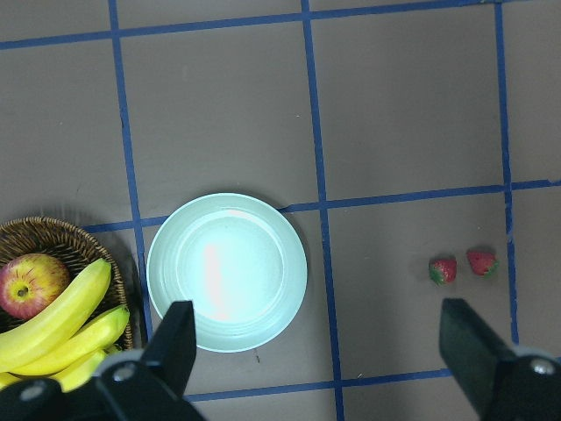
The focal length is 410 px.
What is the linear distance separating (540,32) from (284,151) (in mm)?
357

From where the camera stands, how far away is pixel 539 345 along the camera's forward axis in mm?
545

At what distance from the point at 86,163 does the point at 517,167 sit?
55.0 centimetres

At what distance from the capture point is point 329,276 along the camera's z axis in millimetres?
532

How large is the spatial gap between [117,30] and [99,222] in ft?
0.79

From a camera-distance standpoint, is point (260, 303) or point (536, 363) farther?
point (260, 303)

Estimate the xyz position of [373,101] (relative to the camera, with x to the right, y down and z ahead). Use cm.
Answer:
(10.9, -13.6, 51.8)

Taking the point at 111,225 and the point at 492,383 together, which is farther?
the point at 111,225

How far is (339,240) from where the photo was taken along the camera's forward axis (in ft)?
1.74

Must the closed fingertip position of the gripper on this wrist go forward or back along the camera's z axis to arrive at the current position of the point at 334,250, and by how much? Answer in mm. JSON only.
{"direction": "forward", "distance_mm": 371}

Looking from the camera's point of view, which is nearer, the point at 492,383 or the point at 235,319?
the point at 492,383

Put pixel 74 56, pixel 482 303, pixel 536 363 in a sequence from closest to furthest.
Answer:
pixel 536 363 → pixel 74 56 → pixel 482 303

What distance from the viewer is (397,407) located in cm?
54.6

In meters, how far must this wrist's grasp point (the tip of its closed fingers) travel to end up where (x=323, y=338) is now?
0.40

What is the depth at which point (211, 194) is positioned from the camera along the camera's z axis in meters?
0.52

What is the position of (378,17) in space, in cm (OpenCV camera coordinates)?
(11.3, -23.9, 51.0)

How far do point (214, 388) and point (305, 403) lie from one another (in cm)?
12.2

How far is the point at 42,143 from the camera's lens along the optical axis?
51.2cm

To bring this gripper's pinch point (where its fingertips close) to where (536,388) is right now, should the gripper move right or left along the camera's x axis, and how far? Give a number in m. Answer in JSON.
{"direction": "right", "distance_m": 0.044}

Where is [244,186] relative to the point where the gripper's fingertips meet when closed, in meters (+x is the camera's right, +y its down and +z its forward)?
(-0.067, -0.068, 0.362)

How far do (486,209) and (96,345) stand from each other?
1.652 feet

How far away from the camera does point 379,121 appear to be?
52.0cm

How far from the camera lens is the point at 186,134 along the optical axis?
0.52 m

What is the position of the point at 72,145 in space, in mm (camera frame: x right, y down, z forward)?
(-270, -80, 513)

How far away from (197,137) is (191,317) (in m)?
0.41

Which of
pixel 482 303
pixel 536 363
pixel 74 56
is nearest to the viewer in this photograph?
pixel 536 363

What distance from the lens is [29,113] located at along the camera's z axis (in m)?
0.51
